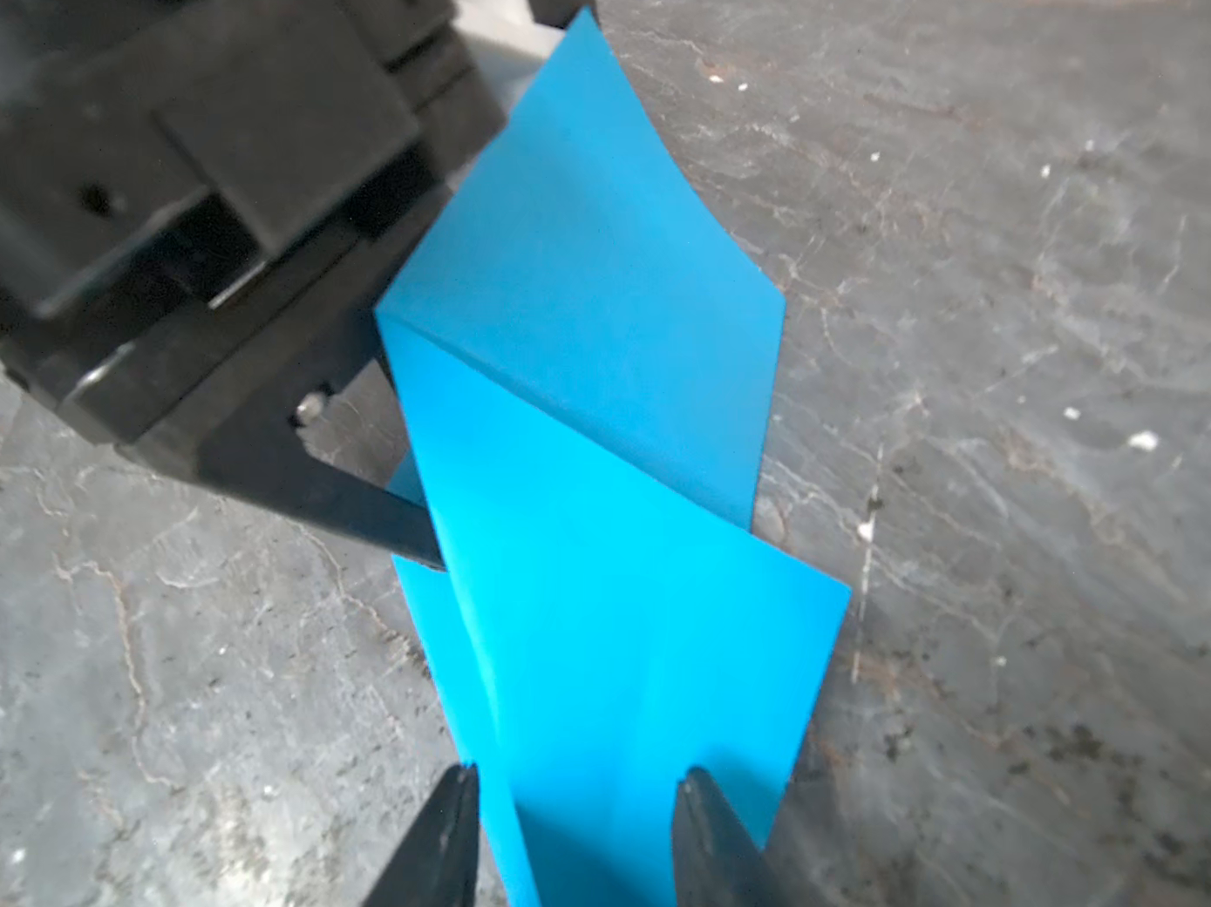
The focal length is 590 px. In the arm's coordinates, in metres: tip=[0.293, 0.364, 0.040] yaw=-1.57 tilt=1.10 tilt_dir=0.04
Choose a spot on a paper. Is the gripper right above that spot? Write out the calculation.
Paper: at (597, 294)
Where the gripper would land: (570, 792)
Offset right in the picture ≈ 0.008 m
Offset up in the picture ≈ 0.086 m
Picture right, in the arm's axes = (cos(yaw), sin(yaw)) = (cos(-1.57), sin(-1.57)) = (0.001, -1.000)
Picture up, in the arm's axes = (-sin(yaw), cos(yaw)) = (1.000, 0.001)
Move = offset right × picture right + offset up × picture up = 0.008 × (0.001, -1.000) + 0.086 × (1.000, 0.001) = (0.086, -0.008) m
Goal = tip + move = (0.293, 0.364) + (0.086, -0.008) = (0.379, 0.356) m
Distance to move = √(0.086² + (-0.008)²) = 0.086 m
Lined up (within 0.02 m)? 0.086 ≥ 0.02, so no
